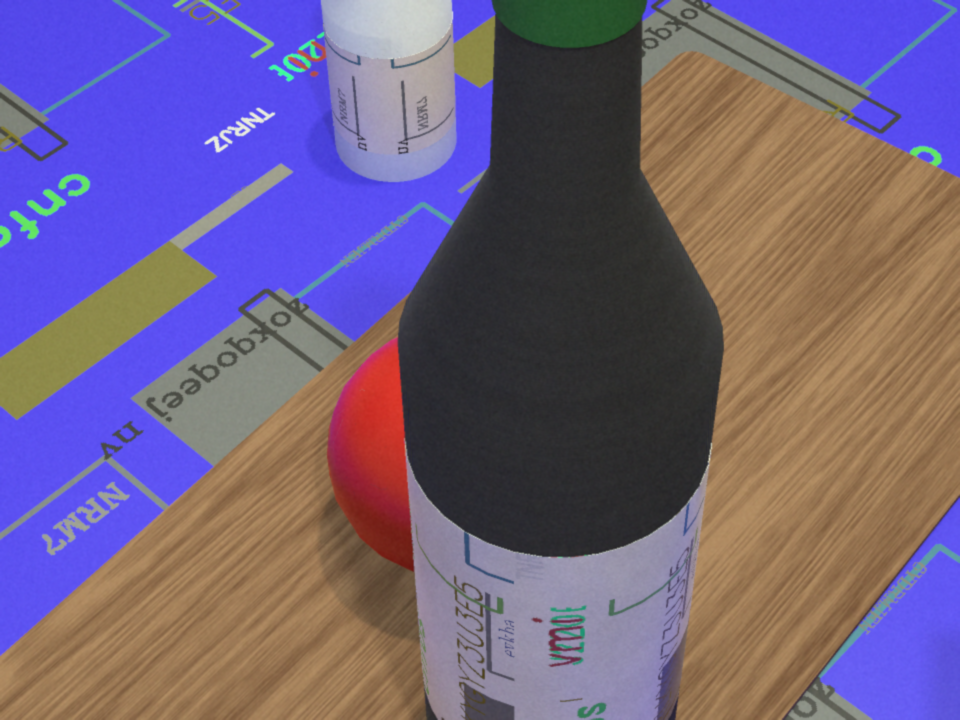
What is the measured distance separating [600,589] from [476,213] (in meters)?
0.105

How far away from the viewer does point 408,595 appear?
0.598 m

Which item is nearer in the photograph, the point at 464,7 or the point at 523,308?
the point at 523,308

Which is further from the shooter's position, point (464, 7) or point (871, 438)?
point (464, 7)

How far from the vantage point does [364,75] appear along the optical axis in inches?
27.14

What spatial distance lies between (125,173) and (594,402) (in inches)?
15.40

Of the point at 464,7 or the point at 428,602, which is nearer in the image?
the point at 428,602

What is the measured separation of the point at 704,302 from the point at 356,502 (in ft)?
0.610

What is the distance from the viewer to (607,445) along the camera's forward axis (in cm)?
39.8

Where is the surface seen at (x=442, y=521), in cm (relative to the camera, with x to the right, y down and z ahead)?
(-0.9, 3.9, 43.7)

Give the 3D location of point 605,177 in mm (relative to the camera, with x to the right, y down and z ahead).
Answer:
(25, -37, 367)

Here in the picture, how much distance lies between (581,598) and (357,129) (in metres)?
0.319

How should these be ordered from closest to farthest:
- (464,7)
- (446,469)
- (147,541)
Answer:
(446,469) < (147,541) < (464,7)

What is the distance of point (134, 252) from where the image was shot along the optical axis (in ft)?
2.317

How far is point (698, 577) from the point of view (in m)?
0.601

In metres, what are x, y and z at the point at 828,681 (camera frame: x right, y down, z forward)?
(0.111, 0.102, 0.578)

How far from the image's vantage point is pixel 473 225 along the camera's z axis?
38.9 centimetres

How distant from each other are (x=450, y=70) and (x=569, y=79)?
1.207ft

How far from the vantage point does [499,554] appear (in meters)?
0.430

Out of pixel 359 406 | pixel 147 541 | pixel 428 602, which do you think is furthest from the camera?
pixel 147 541

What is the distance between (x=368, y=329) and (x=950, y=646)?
0.236 meters

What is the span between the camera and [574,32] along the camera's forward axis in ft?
1.104

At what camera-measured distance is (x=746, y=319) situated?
2.213ft
